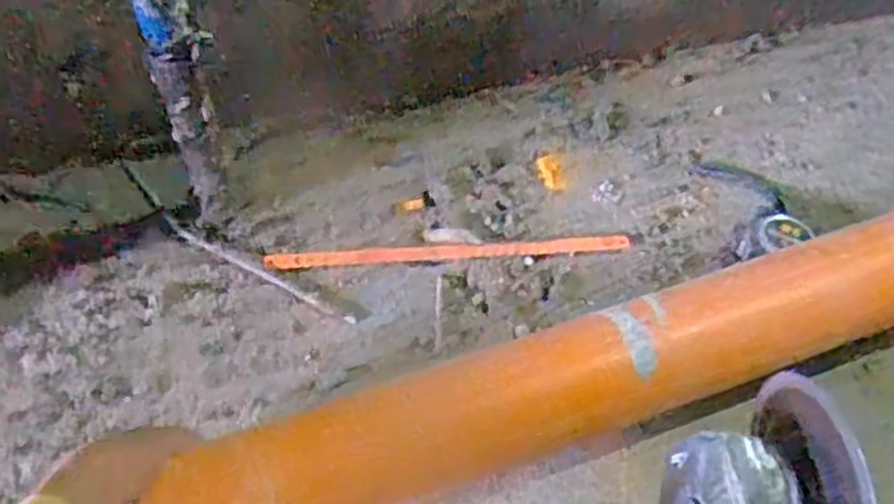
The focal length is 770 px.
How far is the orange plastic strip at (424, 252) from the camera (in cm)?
66.0
